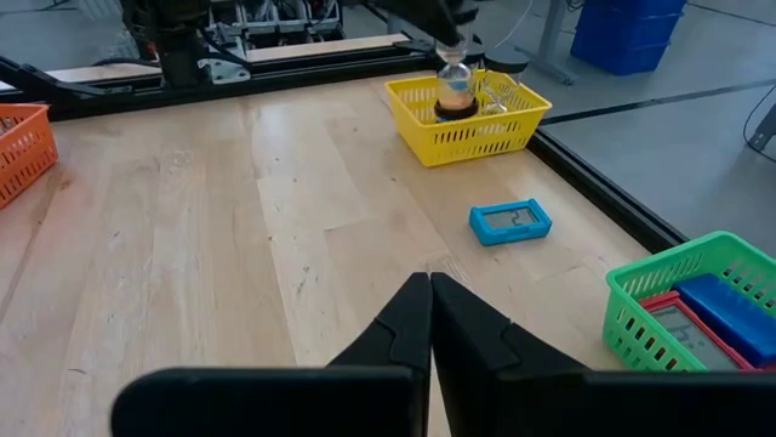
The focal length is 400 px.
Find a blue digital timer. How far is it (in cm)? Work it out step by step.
Position in the image: (511, 222)
Edge pixels: (472, 227), (548, 217)
Apparent size = √((548 − 472)² + (227 − 217)²) = 77 px
Actual size ≈ 6.6 cm
Depth = focal length × actual size ÷ apparent size = 400 × 6.6 ÷ 77 = 34.3 cm
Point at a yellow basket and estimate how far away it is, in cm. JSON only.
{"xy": [483, 135], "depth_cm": 40.8}
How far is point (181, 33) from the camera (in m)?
0.49
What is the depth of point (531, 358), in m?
0.06
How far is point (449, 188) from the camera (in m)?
0.40
